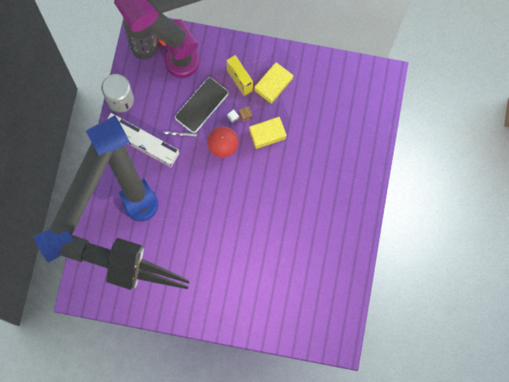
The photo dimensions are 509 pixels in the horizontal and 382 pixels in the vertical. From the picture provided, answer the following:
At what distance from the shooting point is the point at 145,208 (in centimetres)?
252.7

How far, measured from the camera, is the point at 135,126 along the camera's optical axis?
2595mm

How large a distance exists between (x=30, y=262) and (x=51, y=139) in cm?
42.5

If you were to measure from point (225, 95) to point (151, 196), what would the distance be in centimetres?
37.9

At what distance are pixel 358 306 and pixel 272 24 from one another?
130.5cm

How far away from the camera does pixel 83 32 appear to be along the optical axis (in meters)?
3.599

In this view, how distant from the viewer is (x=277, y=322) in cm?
252.2

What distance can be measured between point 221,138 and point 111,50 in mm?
1182

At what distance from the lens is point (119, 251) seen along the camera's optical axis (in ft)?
7.081

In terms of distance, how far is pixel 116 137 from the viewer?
214.4 cm

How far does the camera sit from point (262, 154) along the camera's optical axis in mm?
2625

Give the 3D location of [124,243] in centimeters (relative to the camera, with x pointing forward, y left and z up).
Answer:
(217.3, 29.0, -11.8)

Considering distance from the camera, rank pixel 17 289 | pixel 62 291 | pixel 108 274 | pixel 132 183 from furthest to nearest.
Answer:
pixel 17 289 > pixel 62 291 > pixel 132 183 > pixel 108 274

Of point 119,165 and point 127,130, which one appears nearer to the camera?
point 119,165

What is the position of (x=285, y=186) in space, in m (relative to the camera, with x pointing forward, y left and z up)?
(2.606, -0.084, 0.012)

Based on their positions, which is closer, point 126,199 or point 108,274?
point 108,274

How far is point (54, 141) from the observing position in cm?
334.7

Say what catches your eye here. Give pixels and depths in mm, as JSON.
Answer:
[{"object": "phone", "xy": [201, 105], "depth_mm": 2646}, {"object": "box", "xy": [239, 75], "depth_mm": 2591}]
